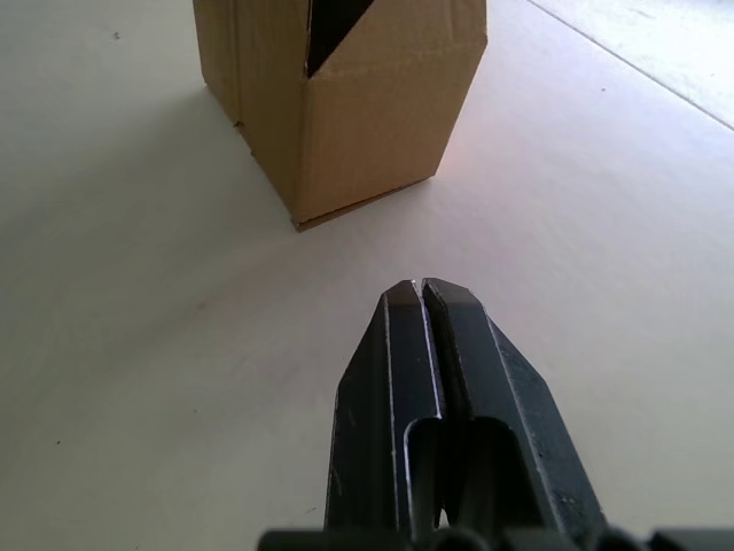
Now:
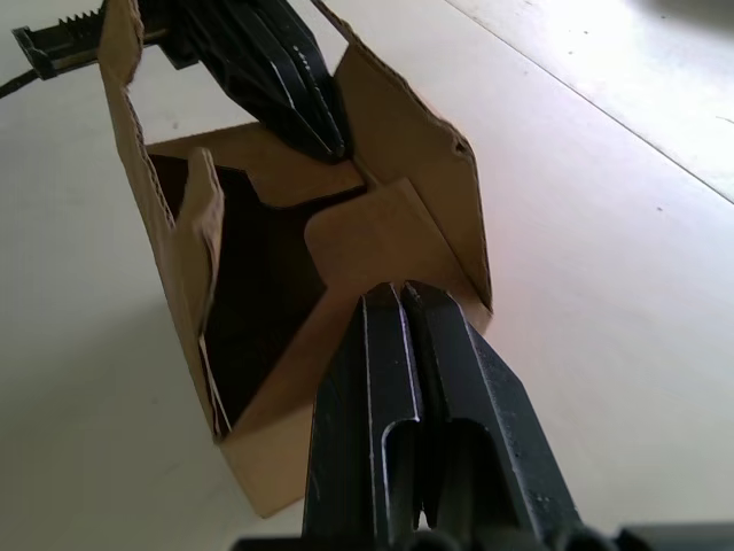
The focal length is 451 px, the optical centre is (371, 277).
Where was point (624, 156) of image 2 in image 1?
[549, 55]
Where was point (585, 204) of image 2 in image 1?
[531, 96]
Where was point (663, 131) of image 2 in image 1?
[572, 33]
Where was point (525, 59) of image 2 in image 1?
out of view
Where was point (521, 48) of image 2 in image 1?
out of view
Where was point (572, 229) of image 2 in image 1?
[526, 116]
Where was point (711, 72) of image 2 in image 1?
out of view
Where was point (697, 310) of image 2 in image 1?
[631, 170]
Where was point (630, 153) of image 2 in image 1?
[553, 52]
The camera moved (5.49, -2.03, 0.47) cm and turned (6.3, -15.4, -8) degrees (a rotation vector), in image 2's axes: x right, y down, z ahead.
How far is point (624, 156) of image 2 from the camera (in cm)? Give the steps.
In image 1: (549, 55)
Lens distortion: small
Without the rotation = (549, 55) rotated by (-6.3, 15.4, 8) degrees = (728, 121)
Shift in x = 728 - 624 = 104 px
Pixels from centre = 728 - 371 = 357 px
Depth = (focal length * move right - pixels from centre * move ahead) / shift = (451 * 5.49 - 357 * 0.47) / 104 = (2475.99 - 167.79) / 104 = 2308.2 / 104 = 22.2 cm
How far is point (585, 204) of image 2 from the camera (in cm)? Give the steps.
In image 1: (531, 96)
Lens distortion: small
Without the rotation = (531, 96) rotated by (-6.3, 15.4, 8) degrees = (701, 164)
Shift in x = 701 - 585 = 116 px
Pixels from centre = 701 - 371 = 330 px
Depth = (focal length * move right - pixels from centre * move ahead) / shift = (451 * 5.49 - 330 * 0.47) / 116 = (2475.99 - 155.1) / 116 = 2320.89 / 116 = 20.0 cm
